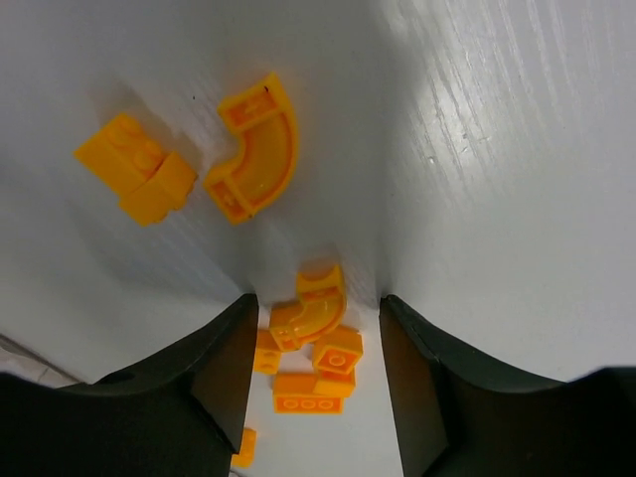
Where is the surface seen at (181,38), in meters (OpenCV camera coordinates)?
(-0.034, -0.049, 0.093)

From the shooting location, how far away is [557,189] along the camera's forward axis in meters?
0.118

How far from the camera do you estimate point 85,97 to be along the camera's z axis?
0.102 m

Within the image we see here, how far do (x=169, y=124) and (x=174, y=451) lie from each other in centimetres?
8.1

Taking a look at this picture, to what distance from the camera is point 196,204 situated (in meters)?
0.122

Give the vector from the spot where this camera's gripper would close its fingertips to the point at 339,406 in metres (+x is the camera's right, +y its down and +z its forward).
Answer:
(0.009, 0.052, 0.027)

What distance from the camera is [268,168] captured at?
0.109 m

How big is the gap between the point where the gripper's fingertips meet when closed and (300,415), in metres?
0.086

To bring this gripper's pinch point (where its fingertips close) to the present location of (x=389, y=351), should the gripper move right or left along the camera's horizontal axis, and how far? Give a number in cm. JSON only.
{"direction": "right", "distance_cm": 2.4}

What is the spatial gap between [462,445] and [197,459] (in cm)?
5.0

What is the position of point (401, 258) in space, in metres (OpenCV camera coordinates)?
(0.027, 0.005, 0.136)

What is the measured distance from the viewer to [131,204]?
104 millimetres

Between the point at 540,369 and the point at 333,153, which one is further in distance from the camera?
the point at 540,369

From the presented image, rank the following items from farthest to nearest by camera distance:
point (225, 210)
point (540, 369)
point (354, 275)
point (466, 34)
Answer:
point (540, 369)
point (354, 275)
point (225, 210)
point (466, 34)

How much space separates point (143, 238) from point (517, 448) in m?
0.120

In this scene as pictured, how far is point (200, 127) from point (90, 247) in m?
0.062

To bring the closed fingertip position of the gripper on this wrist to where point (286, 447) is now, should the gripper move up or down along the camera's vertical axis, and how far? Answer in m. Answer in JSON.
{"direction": "down", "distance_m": 0.096}

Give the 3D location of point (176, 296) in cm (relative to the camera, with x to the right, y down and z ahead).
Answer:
(-5.6, 2.0, 14.7)

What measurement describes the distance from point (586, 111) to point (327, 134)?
7.0cm

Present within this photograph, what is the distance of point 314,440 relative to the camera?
0.218 metres

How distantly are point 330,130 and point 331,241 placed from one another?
39 millimetres

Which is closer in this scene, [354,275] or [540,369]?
[354,275]

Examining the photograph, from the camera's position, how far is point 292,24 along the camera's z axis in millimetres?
91

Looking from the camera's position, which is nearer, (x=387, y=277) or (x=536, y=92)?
(x=536, y=92)

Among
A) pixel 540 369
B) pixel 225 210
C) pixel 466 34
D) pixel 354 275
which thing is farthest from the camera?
pixel 540 369

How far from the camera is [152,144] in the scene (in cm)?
10.5

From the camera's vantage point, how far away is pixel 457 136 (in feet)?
0.354
